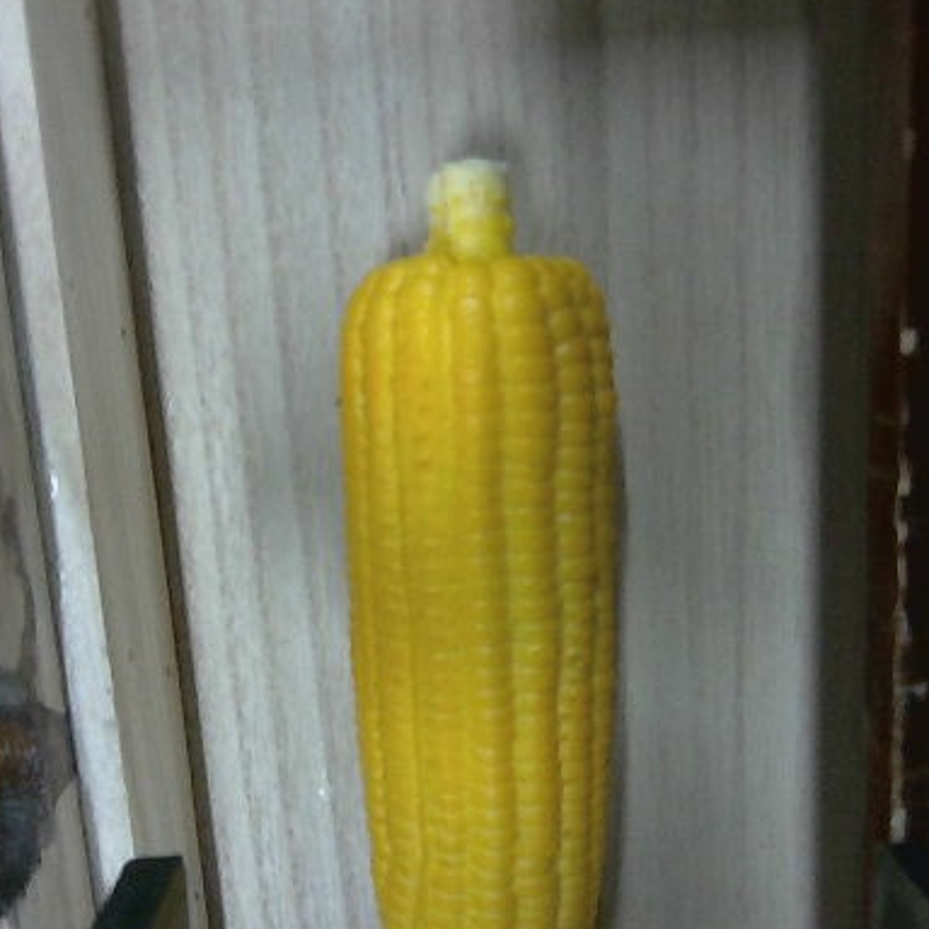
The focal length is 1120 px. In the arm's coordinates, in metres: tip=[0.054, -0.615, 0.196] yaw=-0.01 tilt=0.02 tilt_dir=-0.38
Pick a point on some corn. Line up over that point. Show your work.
Corn: pixel (480, 397)
Where the gripper would land: (501, 769)
Gap right in the image ≈ -0.003 m
Gap up in the image ≈ 0.066 m
Image right, in the arm's axes = (cos(yaw), sin(yaw)) = (cos(-0.01), sin(-0.01)) = (1.000, -0.010)
Image up, in the arm's axes = (-sin(yaw), cos(yaw)) = (0.010, 1.000)
Move = gap right × image right + gap up × image up = -0.003 × (1.000, -0.010) + 0.066 × (0.010, 1.000) = (-0.002, 0.066) m
New position = tip + move = (0.054, -0.615) + (-0.002, 0.066) = (0.052, -0.549) m
Distance to move = √((-0.002)² + 0.066²) = 0.066 m
Lined up before the move (within 0.02 m)? 0.066 ≥ 0.02, so no
